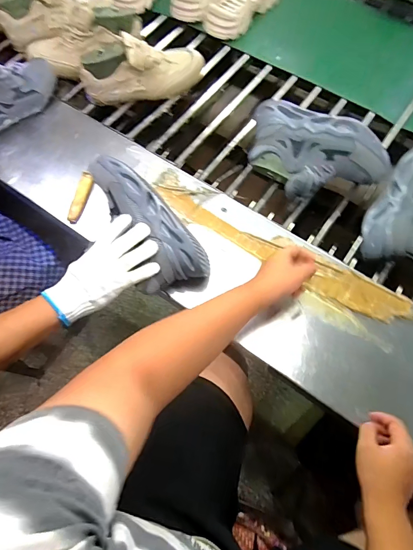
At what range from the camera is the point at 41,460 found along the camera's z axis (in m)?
0.220

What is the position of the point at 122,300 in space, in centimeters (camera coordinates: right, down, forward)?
(-33.9, 10.2, 143.6)

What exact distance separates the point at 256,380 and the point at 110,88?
104.9cm

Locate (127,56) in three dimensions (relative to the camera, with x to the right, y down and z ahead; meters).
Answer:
(-0.178, -0.490, 0.789)

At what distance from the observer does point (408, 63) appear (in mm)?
931

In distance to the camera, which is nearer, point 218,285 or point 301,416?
point 218,285

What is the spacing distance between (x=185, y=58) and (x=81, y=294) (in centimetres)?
64.1

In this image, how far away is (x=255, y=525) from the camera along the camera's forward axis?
626 millimetres

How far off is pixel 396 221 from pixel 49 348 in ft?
4.186

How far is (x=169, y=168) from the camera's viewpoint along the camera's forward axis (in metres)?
0.782

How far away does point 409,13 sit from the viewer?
3.370 feet

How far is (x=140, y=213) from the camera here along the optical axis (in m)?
0.617

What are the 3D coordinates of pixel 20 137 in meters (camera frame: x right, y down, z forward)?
(-0.445, -0.330, 0.847)

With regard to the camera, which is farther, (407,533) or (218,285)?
(218,285)

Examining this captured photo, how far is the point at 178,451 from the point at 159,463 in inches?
1.35

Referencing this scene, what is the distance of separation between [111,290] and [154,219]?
0.142m

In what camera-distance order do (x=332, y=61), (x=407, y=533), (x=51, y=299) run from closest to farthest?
(x=407, y=533) → (x=51, y=299) → (x=332, y=61)

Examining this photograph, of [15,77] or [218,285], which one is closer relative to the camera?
[218,285]

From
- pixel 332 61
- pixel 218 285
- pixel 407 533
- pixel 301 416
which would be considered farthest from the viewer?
pixel 301 416

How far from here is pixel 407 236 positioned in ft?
2.094

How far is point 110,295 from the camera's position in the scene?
57.5cm

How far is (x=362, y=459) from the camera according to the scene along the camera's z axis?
18.91 inches

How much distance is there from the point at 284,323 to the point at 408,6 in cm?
106.8
